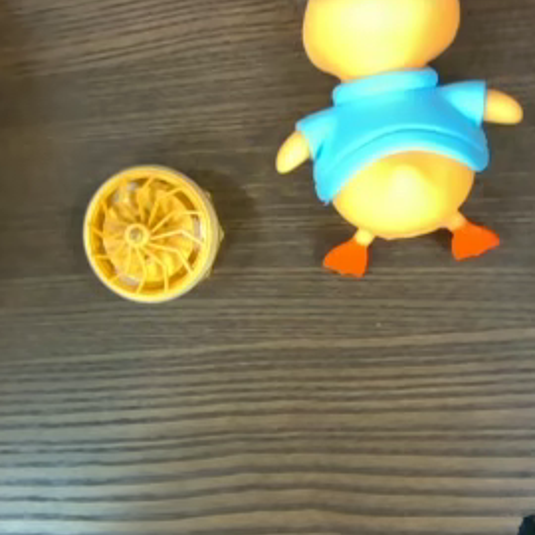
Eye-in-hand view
Which direction, as seen by the camera, would carry the yellow toy wheel toward the duck rather than away from it: right or left? Format: JSON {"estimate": "right"}
If this photo were turned upside down, which would then appear higher in it: the duck or the yellow toy wheel? Format: JSON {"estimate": "the yellow toy wheel"}
To get the yellow toy wheel sliding toward the duck, which side of it do I hit, right or left, camera view? Format: JSON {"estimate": "left"}
In pixel coordinates with the origin at the top-left and y increasing downward, which has the larger y value: the duck or the yellow toy wheel? Format: JSON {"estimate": "the yellow toy wheel"}
